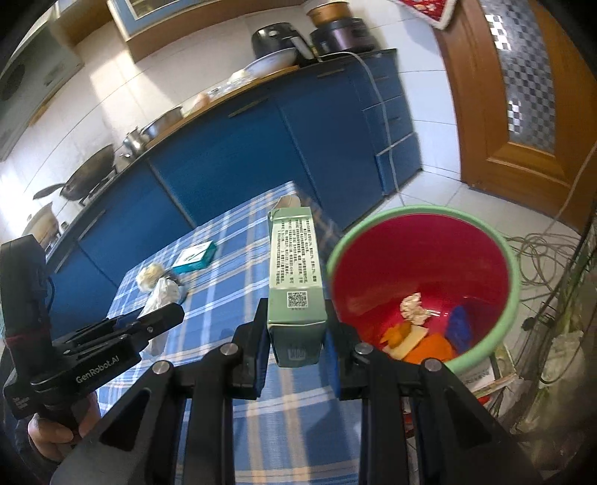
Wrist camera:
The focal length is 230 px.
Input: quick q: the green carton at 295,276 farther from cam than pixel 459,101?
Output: No
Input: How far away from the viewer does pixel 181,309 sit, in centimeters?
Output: 17.0 cm
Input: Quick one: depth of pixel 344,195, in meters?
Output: 1.003 m
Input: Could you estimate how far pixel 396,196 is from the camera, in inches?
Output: 45.9 in
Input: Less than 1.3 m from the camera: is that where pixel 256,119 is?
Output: Yes
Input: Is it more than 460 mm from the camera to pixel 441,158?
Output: Yes
